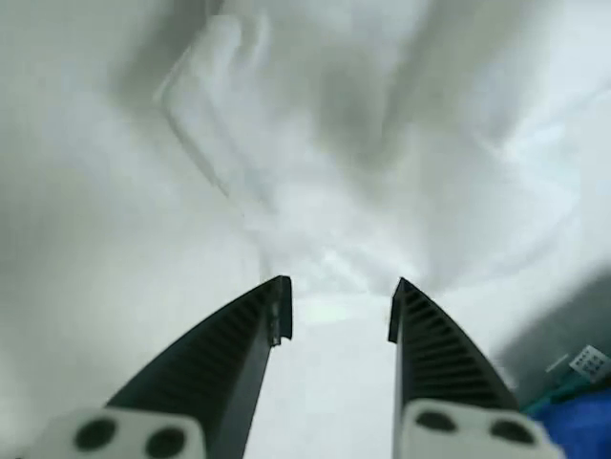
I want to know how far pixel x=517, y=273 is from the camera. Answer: Its depth is about 19 centimetres.
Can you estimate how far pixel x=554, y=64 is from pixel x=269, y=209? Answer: roughly 12 centimetres
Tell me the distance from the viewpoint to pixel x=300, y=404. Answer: About 21 centimetres.
